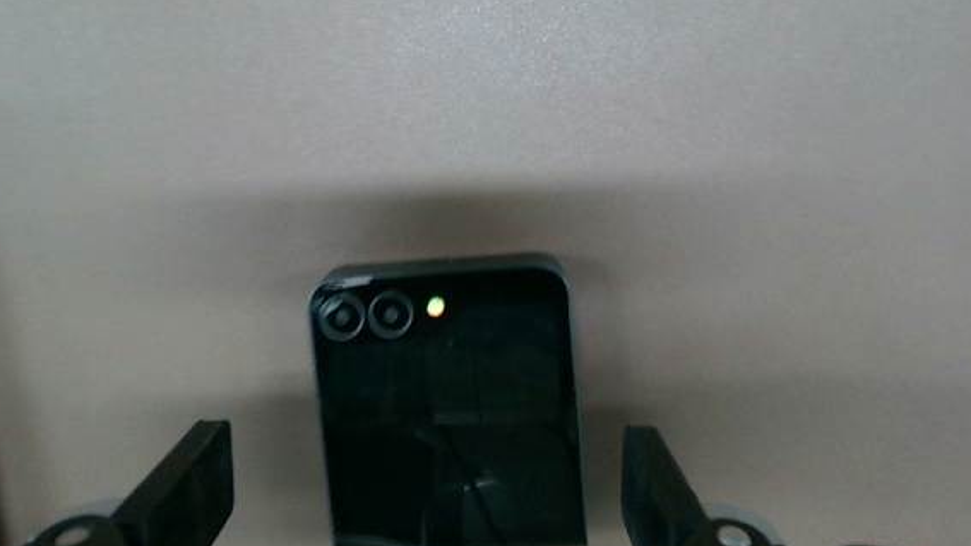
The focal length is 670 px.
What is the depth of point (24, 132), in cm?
18.9
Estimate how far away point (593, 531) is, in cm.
19.7
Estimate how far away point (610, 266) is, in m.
0.188
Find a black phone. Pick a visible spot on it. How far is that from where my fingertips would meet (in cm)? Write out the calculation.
Where the fingertips would meet: pixel (429, 439), depth ≈ 16.4 cm
Black phone: pixel (440, 356), depth ≈ 17.2 cm
Ahead = object depth - fingertip depth = 17.2 - 16.4 = 0.8 cm
Right of the fingertips ≈ 0.3 cm
Down from the fingertips ≈ -1.9 cm
Straight-line distance = √(ahead² + right² + down²) = √(0.8² + 0.3² + (-1.9)²) = 2.1 cm
